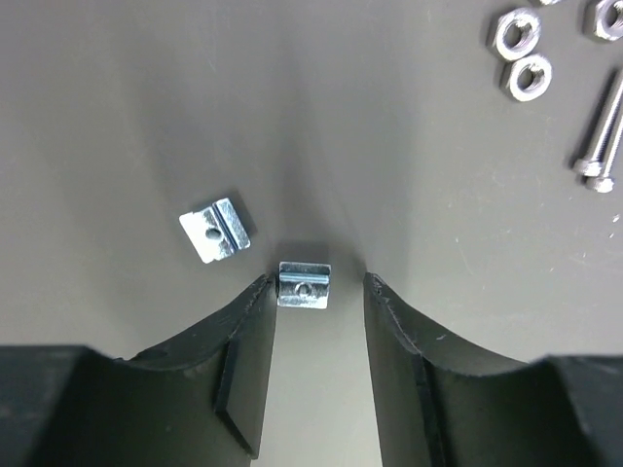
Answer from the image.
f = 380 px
For pixel 458,303 and pixel 261,161, how much farther from the camera is the first (cm)? Reply in plain English. Answer: Roughly 2.8 cm.
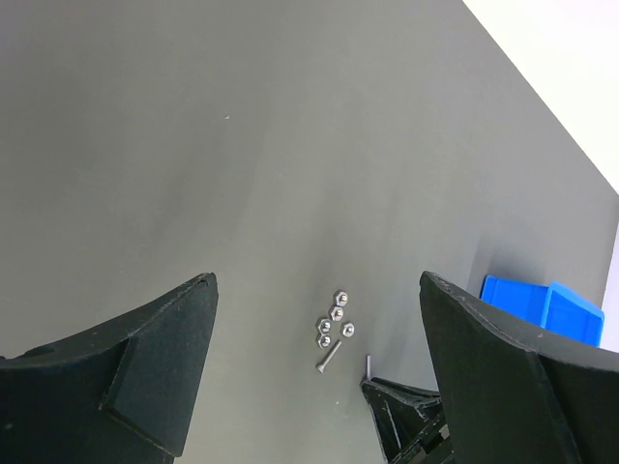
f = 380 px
For pixel 472,40 and pixel 315,224, how much farther from the camera is the first (cm)? Reply in plain English. Answer: Roughly 11.4 cm.
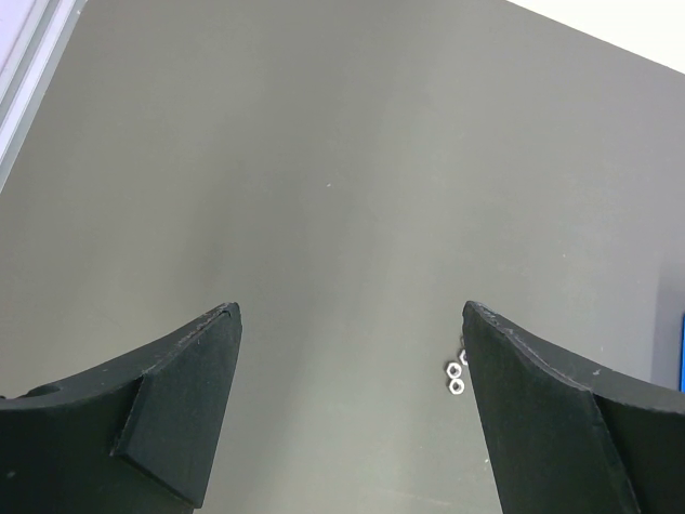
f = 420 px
For pixel 269,13 and pixel 4,214, how much farther from the camera is the first (cm)? Reply in plain English. Answer: Roughly 7.4 cm.
